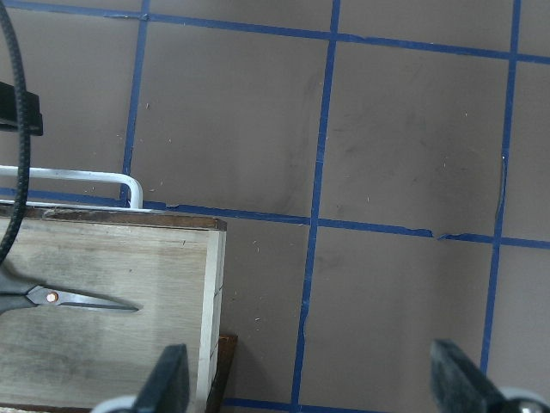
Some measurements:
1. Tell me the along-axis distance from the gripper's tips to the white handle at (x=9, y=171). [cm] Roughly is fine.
21
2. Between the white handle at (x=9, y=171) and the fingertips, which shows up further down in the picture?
the fingertips
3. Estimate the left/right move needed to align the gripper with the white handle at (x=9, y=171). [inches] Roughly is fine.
left by 10
